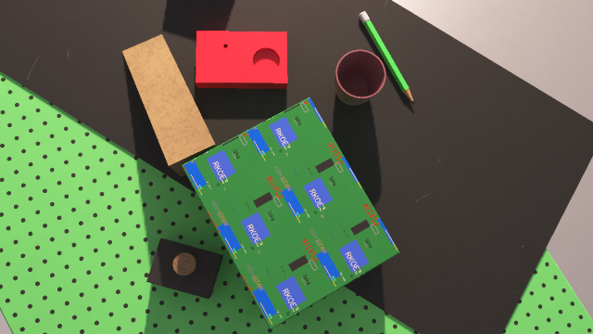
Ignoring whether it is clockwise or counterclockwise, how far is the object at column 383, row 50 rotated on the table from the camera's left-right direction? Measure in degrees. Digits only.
62
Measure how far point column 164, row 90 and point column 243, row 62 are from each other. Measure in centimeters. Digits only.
8.5
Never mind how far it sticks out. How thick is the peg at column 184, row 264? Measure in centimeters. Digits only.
2.1
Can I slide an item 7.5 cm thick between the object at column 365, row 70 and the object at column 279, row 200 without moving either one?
Nope.
